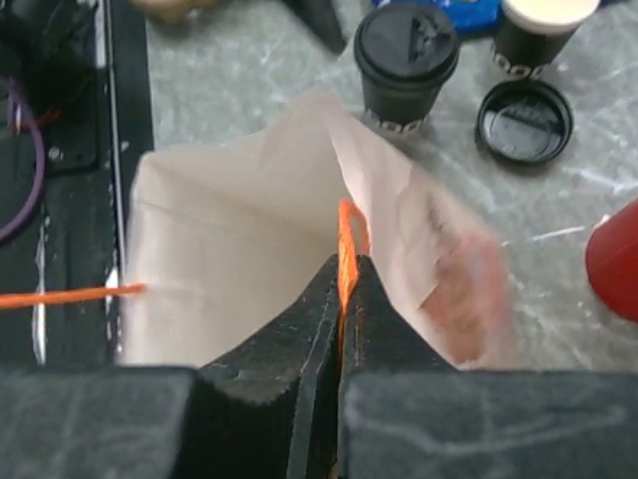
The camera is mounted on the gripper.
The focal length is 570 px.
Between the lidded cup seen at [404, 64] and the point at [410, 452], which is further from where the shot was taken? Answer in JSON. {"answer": "lidded cup seen at [404, 64]"}
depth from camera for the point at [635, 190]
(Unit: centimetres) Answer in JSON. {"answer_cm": 53.3}
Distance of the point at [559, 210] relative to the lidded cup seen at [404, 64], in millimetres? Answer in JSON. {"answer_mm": 213}
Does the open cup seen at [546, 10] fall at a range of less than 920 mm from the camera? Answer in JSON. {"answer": true}
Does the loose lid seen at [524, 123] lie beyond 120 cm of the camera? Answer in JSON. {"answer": false}
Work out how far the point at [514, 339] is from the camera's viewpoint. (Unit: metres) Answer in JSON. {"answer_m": 0.485}
